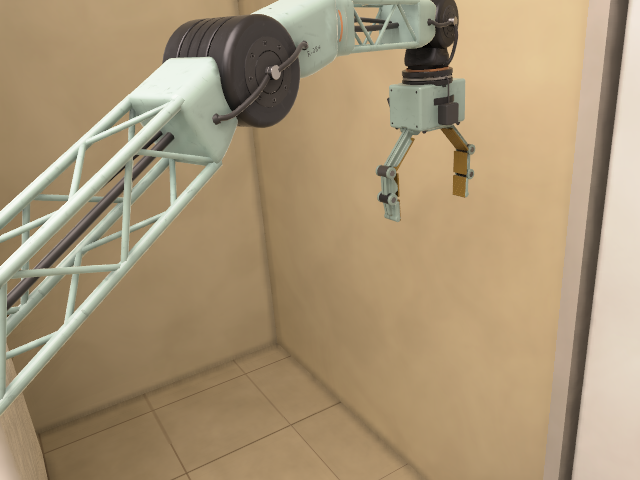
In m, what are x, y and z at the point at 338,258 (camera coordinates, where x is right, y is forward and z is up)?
(0.071, 2.134, -0.071)

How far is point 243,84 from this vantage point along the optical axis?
22.94 inches

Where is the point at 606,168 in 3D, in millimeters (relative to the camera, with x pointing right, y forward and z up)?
(555, 1083, 138)

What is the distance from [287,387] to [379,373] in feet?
2.054

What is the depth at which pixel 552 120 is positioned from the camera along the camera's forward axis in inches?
46.75

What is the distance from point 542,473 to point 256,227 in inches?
64.11

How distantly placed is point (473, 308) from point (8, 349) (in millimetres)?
1641

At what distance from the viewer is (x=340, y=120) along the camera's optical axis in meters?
1.883

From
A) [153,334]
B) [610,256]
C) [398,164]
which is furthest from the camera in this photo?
[153,334]

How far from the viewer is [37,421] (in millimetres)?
2368

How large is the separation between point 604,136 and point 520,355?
2.063 feet

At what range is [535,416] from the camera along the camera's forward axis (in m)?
1.451

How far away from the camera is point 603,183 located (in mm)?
1092

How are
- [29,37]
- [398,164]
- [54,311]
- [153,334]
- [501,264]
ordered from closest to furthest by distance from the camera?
[398,164], [501,264], [29,37], [54,311], [153,334]

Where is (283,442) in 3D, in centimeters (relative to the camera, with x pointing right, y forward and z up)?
(-14.5, 222.7, -80.6)

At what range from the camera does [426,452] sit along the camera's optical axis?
1.946m

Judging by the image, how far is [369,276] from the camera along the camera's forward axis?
1.975 metres

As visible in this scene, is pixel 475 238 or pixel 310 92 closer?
pixel 475 238

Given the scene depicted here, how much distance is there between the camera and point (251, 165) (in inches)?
100.76

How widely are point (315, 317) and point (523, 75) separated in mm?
1481

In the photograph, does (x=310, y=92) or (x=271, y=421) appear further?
(x=271, y=421)

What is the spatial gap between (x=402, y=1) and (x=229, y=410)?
2012mm

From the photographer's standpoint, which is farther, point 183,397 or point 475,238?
point 183,397
